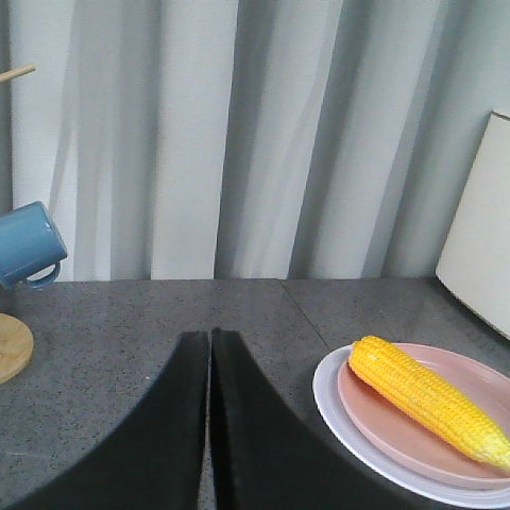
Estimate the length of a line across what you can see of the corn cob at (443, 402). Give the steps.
Physical size ≈ 4.7 cm
Opposite edges: (426, 428), (454, 388)
Size in the image = √((454 - 426)² + (428 - 388)²) = 49 px
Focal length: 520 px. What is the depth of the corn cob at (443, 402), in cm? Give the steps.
Depth = focal length × physical size / size in the image = 520 × 4.7 / 49 = 49.9 cm
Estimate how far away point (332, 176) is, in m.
0.79
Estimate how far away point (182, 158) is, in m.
0.68
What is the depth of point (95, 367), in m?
0.57
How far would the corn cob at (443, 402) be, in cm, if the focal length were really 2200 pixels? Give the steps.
Depth = focal length × physical size / size in the image = 2200 × 4.7 / 49 = 211.0 cm
